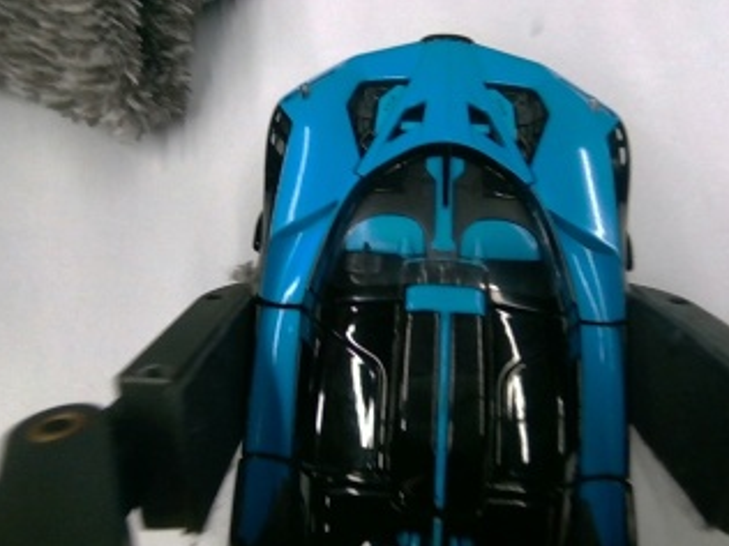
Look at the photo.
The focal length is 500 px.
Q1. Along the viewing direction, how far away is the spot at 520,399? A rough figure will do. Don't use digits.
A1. Seven centimetres

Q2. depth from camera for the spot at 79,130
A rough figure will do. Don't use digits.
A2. Thirteen centimetres

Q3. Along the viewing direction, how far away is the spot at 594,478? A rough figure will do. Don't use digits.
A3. Seven centimetres

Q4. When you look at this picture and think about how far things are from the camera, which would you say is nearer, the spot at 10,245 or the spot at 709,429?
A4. The spot at 709,429

